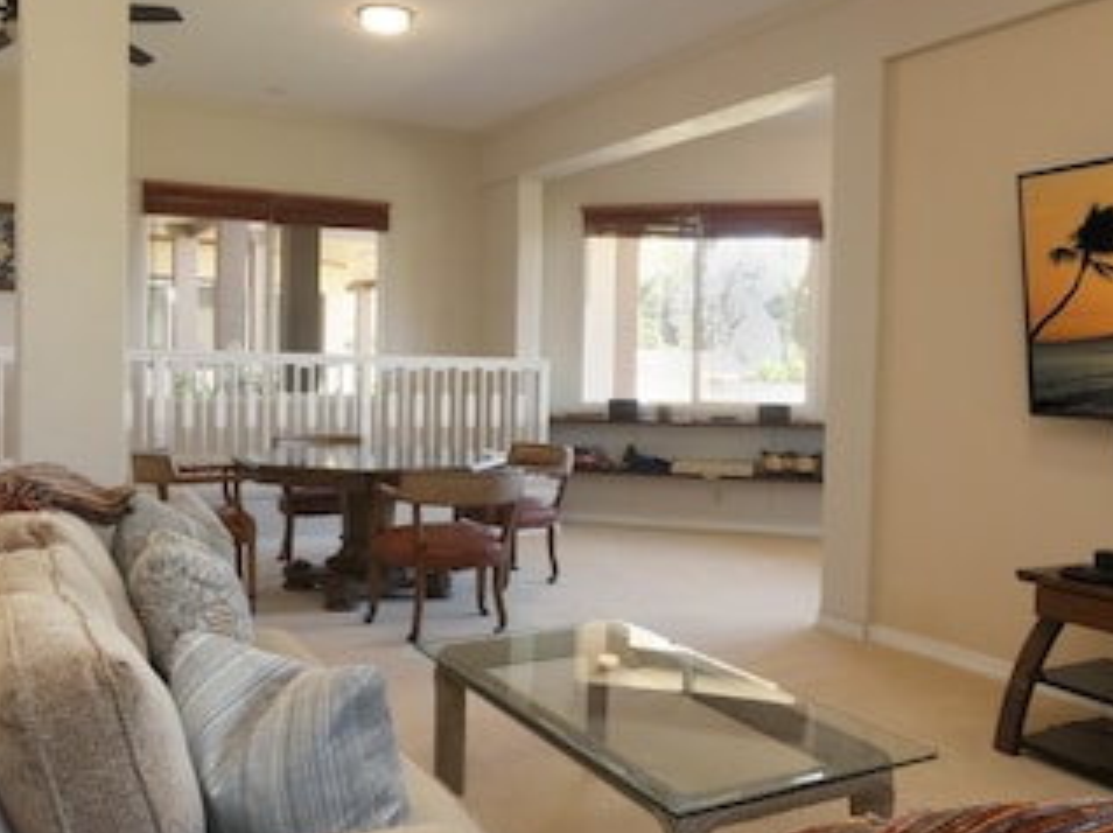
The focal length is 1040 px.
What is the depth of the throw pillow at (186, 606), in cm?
235.4
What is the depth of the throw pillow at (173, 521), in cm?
279.3
